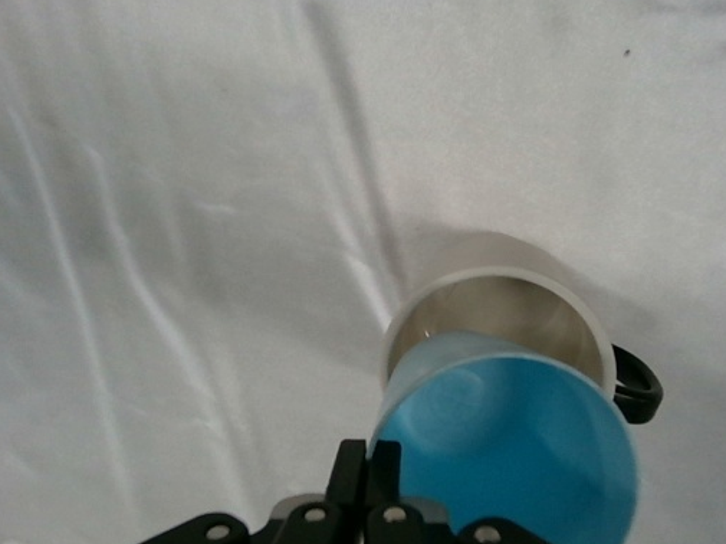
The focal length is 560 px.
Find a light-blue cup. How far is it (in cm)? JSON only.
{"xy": [506, 433], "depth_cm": 23.1}
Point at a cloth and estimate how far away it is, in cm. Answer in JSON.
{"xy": [216, 136], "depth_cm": 30.3}
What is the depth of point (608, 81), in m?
0.269
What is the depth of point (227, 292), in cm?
32.7
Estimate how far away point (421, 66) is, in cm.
27.9
